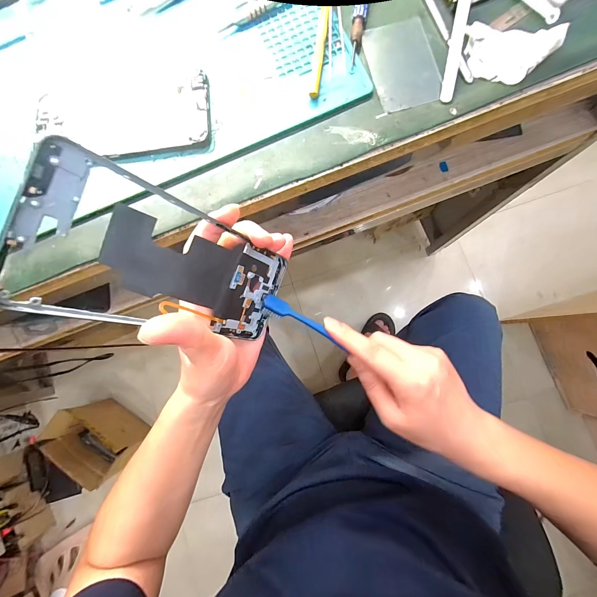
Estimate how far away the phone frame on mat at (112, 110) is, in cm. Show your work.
Edges: (35, 133), (210, 106)
True span ≈ 15.9 cm
Span in pixels = √((210 − 35)² + (133 − 106)²) = 177 px
Focal length ≈ 280 px
Distance = focal length × true span / span in pixels = 280 × 15.9 / 177 = 25.2 cm
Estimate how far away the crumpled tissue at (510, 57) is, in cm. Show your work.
Edges: (466, 34), (566, 35)
True span ≈ 8.1 cm
Span in pixels = √((566 − 466)² + (35 − 34)²) = 100 px
Distance = focal length × true span / span in pixels = 280 × 8.1 / 100 = 22.7 cm
